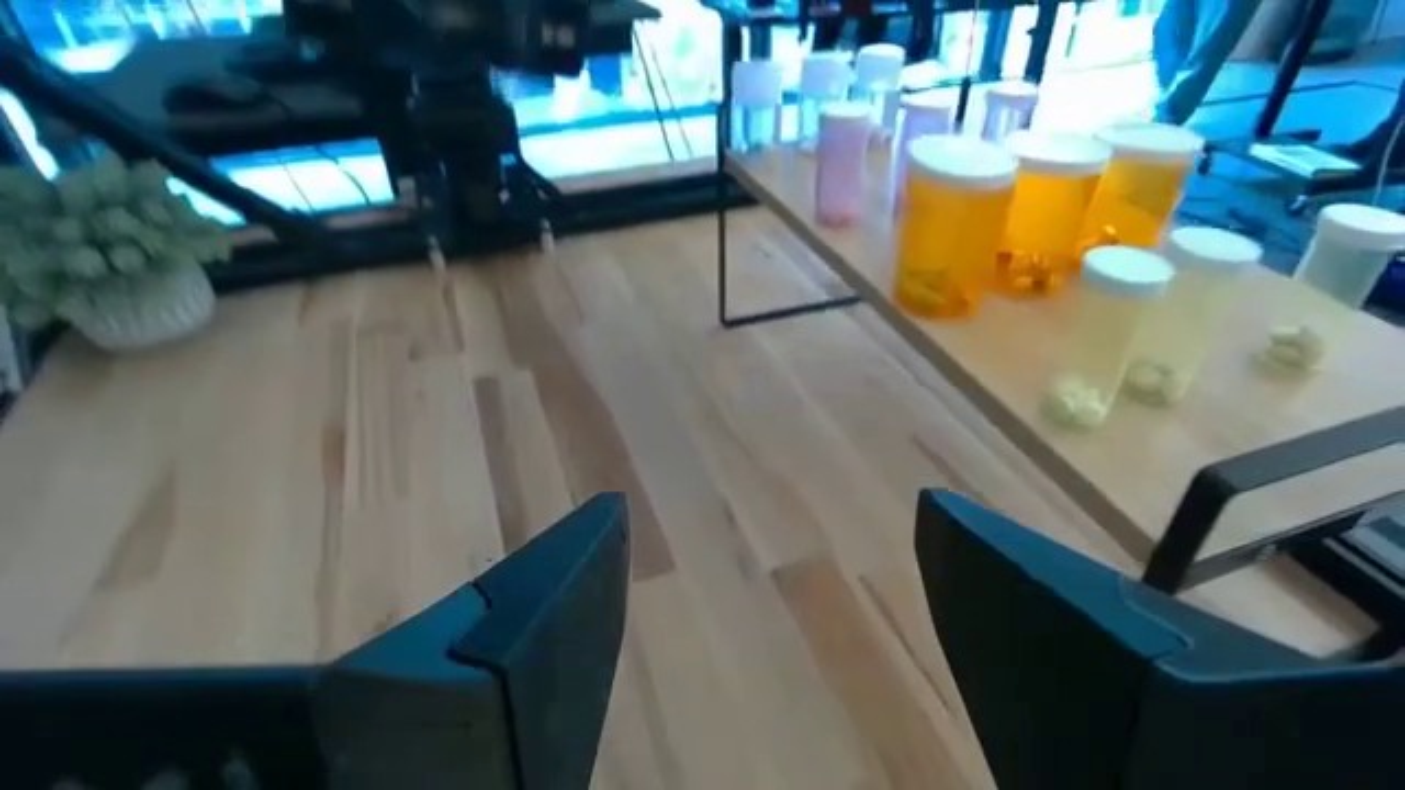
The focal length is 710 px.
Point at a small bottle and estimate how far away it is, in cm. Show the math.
Pixel: (1125, 275)
Edge pixels: (1056, 419), (1137, 249)
Size in pixels = √((1137 − 1056)² + (419 − 249)²) = 188 px
Physical size ≈ 6.4 cm
Distance from the camera = focal length × physical size / size in pixels = 710 × 6.4 / 188 = 24.2 cm
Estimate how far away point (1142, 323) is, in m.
0.23
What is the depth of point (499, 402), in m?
0.51
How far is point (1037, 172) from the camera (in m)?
0.31
